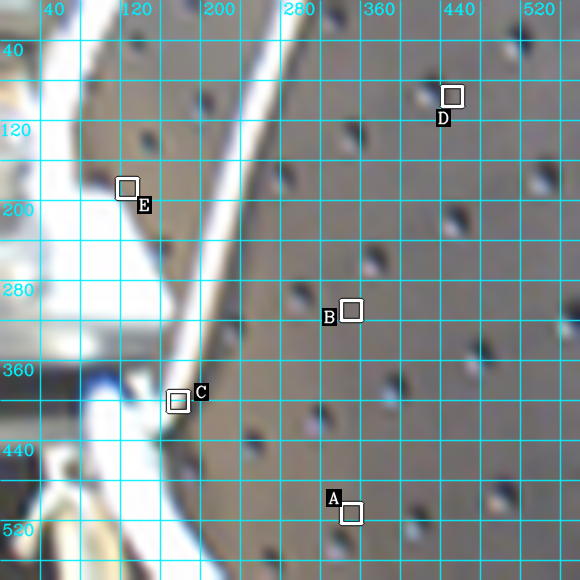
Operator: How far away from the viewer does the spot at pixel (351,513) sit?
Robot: 26.6 cm
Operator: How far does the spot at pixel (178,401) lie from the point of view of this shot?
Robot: 30.5 cm
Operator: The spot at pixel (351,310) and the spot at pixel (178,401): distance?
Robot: 6.4 cm
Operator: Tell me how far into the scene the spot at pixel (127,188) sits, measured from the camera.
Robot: 32.4 cm
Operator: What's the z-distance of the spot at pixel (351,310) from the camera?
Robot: 26.6 cm
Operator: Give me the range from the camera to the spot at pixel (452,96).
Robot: 24.8 cm
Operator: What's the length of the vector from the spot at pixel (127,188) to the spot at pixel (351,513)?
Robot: 10.9 cm
